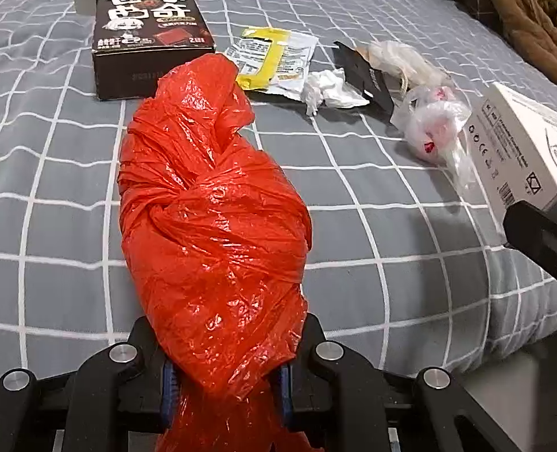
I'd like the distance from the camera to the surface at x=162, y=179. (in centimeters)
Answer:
about 9.3 cm
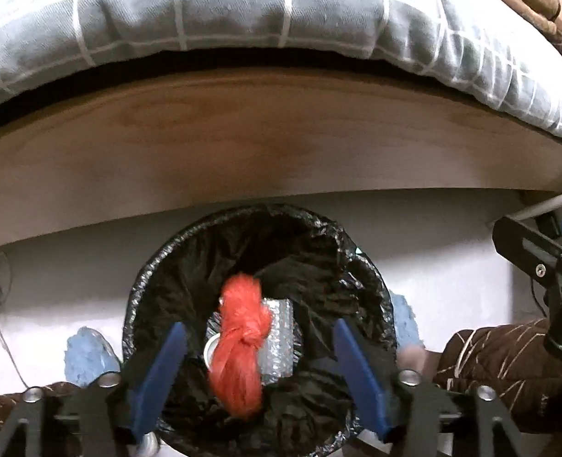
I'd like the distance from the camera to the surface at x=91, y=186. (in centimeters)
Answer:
about 20.5 cm
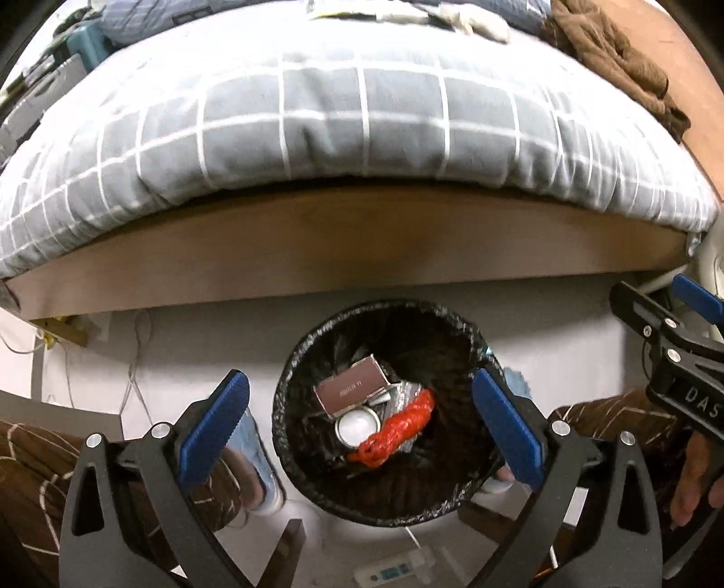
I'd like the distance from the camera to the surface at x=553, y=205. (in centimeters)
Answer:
about 21.0 cm
